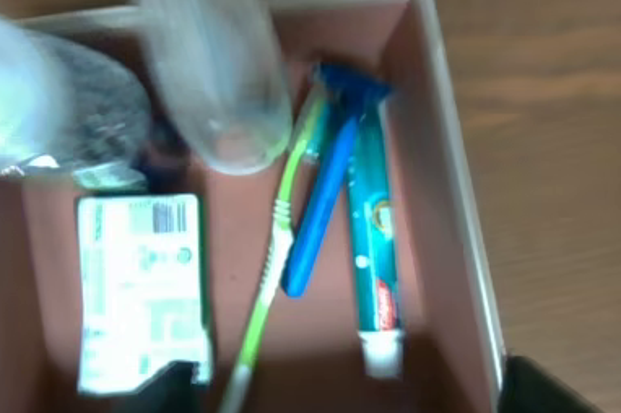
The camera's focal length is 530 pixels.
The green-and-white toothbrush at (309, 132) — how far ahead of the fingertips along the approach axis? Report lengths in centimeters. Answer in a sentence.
Looking down the gripper's axis, the fingertips are behind the green-and-white toothbrush at (309, 132) by 18.1 cm.
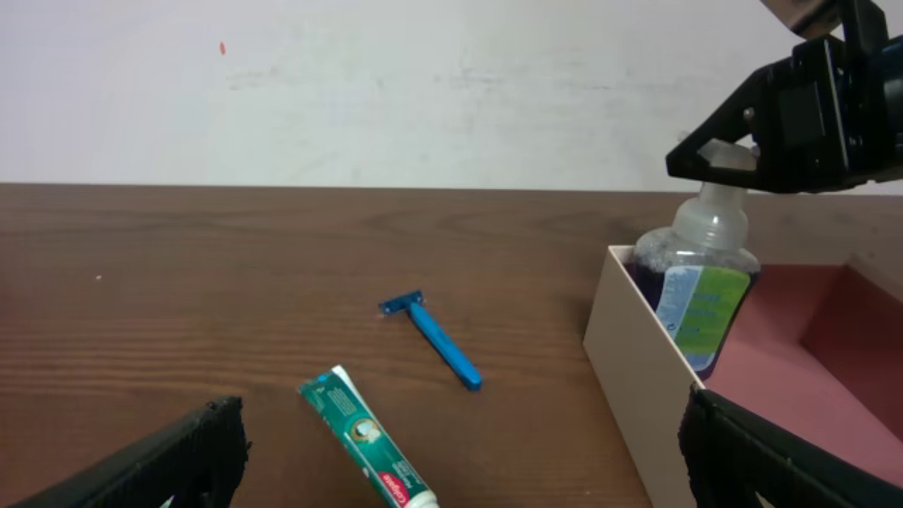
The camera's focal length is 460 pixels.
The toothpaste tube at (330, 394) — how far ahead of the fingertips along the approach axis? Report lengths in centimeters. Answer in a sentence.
Looking down the gripper's axis, the fingertips are behind the toothpaste tube at (330, 394) by 15.6 cm.
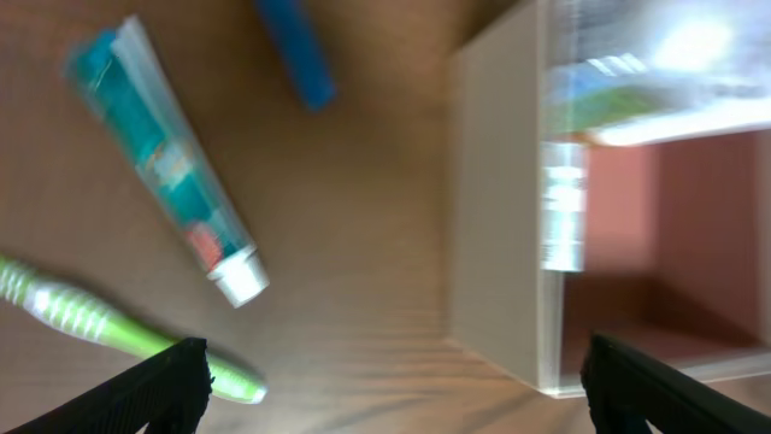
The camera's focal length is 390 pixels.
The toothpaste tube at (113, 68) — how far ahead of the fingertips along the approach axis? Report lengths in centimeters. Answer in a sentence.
Looking down the gripper's axis, the fingertips are behind the toothpaste tube at (113, 68) by 12.7 cm.
